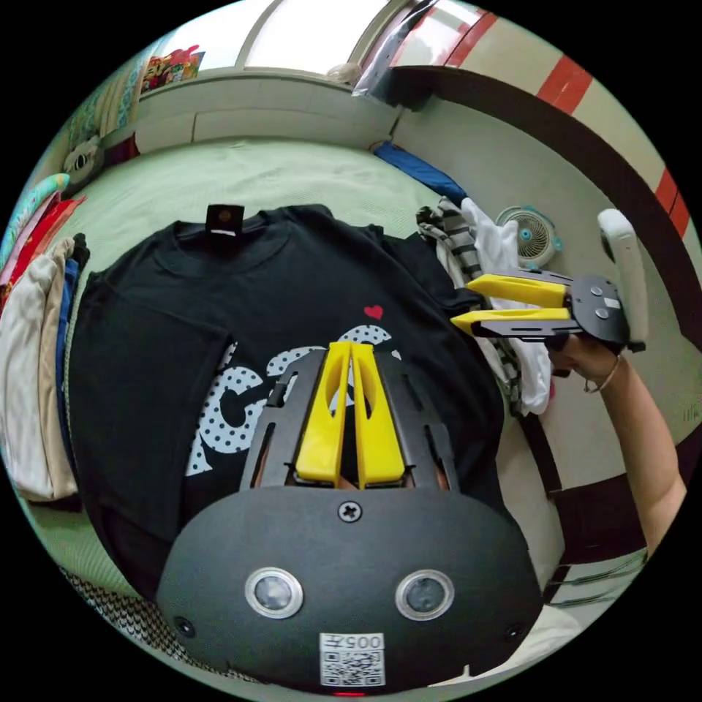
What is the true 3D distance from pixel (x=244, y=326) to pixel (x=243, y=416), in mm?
107 mm
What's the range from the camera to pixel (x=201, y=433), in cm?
16.3 cm
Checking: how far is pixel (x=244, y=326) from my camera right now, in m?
0.227 m
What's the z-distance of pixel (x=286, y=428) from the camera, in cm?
7.4 cm
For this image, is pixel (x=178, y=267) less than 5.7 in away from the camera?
no
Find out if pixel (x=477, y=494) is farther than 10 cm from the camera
yes
